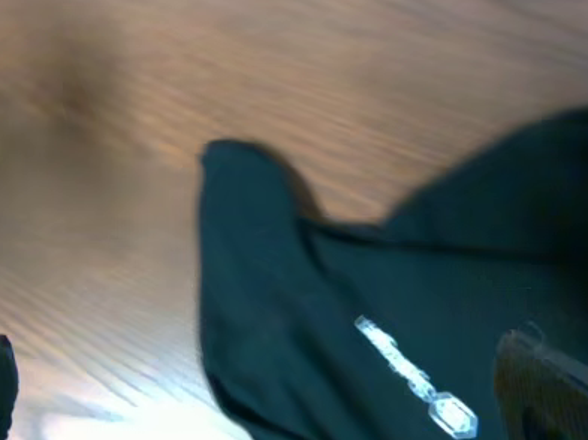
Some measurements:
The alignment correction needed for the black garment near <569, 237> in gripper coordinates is 23 cm right and 10 cm down.
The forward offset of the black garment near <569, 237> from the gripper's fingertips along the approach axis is 23 cm.
